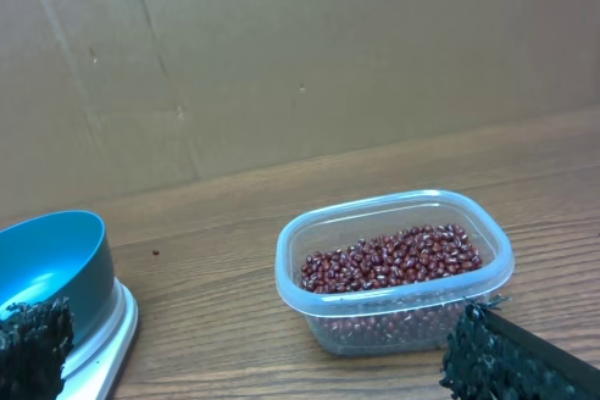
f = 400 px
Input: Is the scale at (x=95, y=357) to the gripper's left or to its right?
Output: Left.
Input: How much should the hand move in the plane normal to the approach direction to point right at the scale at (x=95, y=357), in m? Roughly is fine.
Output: 0.14 m left, 0.19 m down.
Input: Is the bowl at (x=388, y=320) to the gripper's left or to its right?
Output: Right.
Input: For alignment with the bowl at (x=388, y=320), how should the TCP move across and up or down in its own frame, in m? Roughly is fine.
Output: 0.08 m right, 0.12 m down.
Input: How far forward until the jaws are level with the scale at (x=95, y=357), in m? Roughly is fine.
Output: 0.15 m.
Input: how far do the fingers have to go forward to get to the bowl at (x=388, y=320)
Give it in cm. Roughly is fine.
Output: 12 cm.
